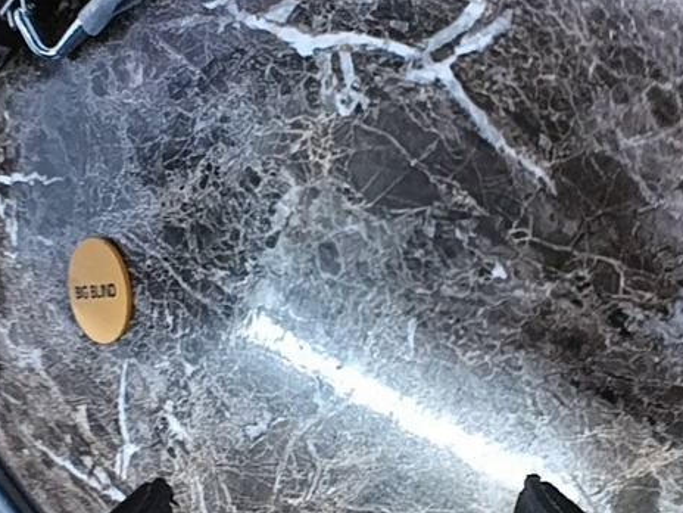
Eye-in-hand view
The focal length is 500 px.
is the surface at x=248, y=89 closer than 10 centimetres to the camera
No
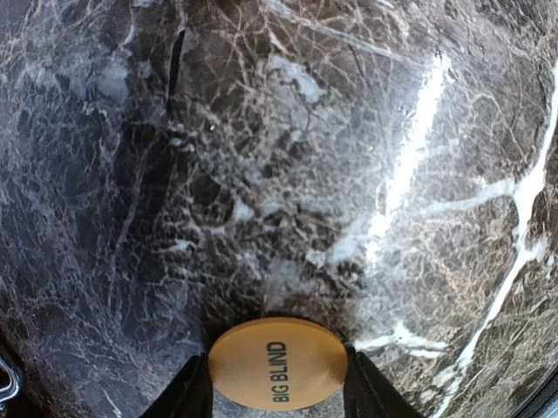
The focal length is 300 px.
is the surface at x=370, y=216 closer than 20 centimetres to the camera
Yes
